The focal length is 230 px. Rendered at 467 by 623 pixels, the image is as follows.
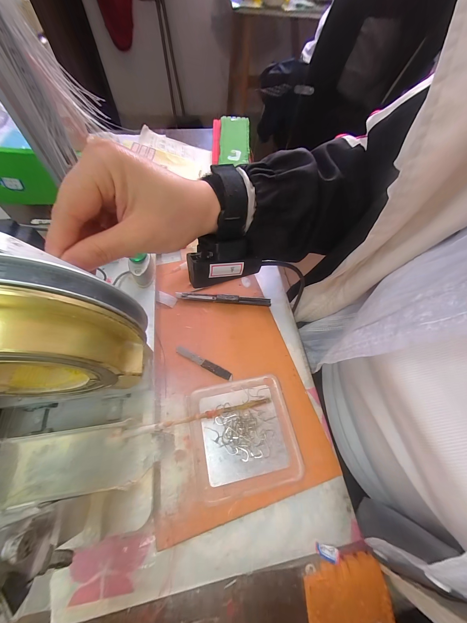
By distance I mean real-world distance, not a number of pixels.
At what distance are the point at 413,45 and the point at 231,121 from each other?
754 millimetres

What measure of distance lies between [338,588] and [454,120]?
0.354 meters

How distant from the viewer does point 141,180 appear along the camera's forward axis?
0.151 m

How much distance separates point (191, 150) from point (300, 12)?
1.009 metres

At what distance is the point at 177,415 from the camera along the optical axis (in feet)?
0.838

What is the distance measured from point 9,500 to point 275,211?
343 mm

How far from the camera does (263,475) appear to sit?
236mm

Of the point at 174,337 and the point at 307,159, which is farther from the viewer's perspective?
the point at 174,337

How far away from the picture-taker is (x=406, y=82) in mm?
850

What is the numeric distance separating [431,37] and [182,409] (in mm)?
1298

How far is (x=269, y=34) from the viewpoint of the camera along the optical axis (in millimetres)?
1021

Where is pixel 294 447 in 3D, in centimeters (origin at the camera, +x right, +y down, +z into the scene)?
(6.6, 14.8, 24.9)

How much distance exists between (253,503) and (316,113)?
1.249 meters

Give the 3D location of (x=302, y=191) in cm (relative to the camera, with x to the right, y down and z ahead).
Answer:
(6.4, -11.2, 21.5)

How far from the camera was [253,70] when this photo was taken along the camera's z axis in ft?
4.087

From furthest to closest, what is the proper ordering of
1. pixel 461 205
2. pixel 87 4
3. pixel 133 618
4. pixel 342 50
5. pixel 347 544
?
pixel 87 4 → pixel 342 50 → pixel 347 544 → pixel 133 618 → pixel 461 205

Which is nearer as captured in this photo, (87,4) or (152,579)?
(152,579)

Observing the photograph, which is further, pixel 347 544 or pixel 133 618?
pixel 347 544

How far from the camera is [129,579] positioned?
19.8 centimetres

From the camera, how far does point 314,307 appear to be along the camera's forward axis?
321 mm

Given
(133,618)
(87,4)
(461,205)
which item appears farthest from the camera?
(87,4)

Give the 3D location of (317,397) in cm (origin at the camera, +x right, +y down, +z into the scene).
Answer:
(10.2, 10.4, 27.9)

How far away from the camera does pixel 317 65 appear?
80.4 centimetres
